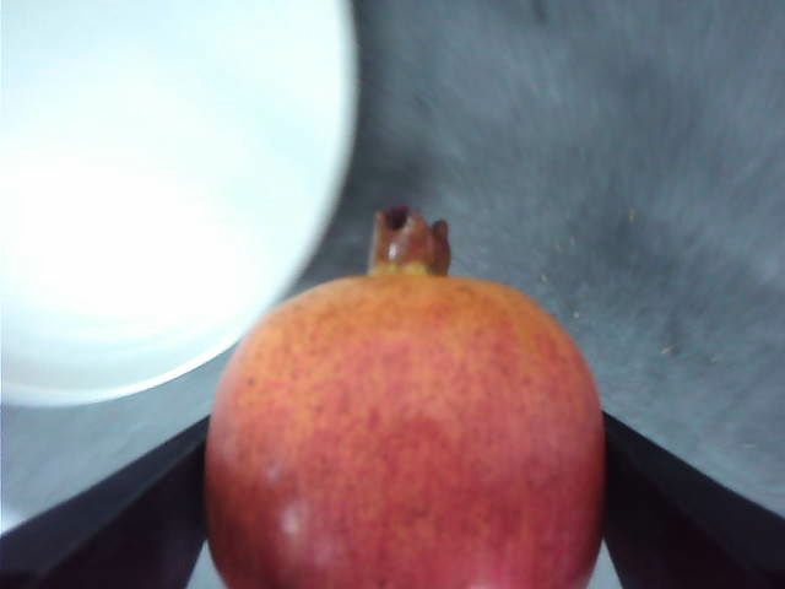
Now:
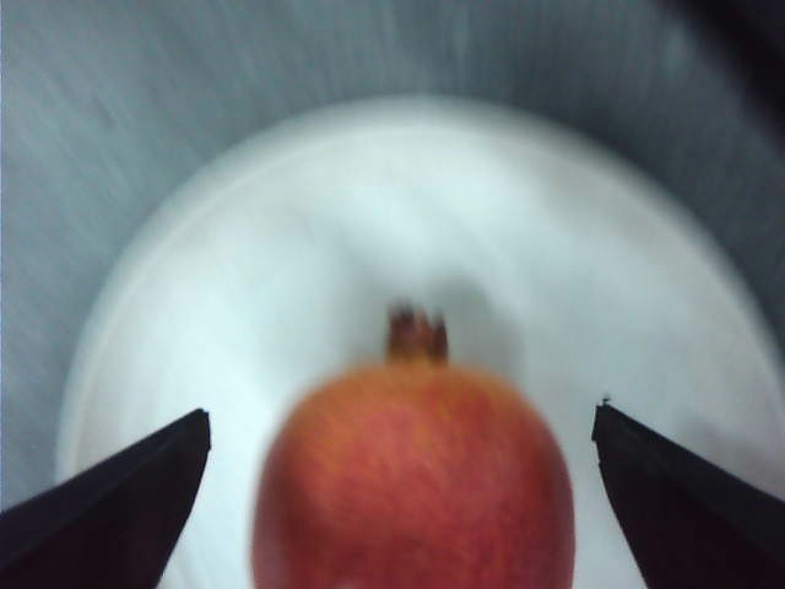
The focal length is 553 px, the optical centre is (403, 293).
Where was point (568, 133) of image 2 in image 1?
out of view
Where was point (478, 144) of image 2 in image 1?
out of view
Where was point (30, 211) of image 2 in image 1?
out of view
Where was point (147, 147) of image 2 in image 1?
out of view
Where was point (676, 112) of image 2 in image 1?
out of view
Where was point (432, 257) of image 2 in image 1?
out of view
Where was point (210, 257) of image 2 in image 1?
out of view
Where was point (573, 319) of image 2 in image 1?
out of view
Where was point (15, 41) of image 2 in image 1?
out of view
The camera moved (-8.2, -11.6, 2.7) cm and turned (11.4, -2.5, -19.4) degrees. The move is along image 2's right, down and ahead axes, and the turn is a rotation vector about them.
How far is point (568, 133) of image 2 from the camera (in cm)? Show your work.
Match in image 1: out of view, so can't triangulate
Depth by eye ≈ 17.0 cm
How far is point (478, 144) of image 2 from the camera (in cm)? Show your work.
Match in image 1: out of view, so can't triangulate
Depth by eye ≈ 17.3 cm
